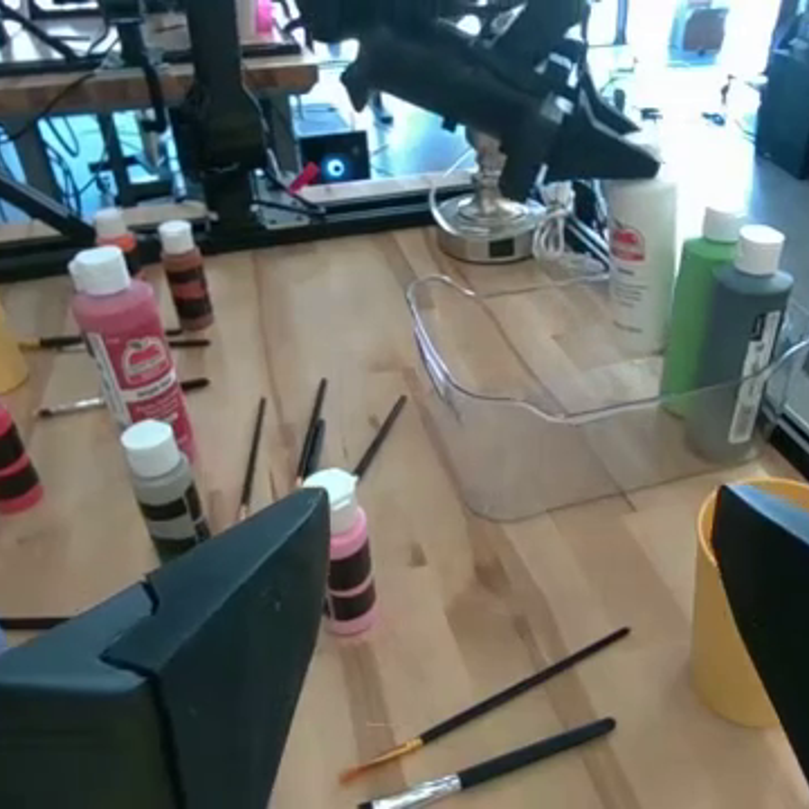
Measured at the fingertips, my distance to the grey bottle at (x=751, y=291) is 38.7 cm.
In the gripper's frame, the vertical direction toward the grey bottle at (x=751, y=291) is down.
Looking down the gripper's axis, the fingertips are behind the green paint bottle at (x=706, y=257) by 39.6 cm.
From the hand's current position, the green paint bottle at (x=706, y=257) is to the right.
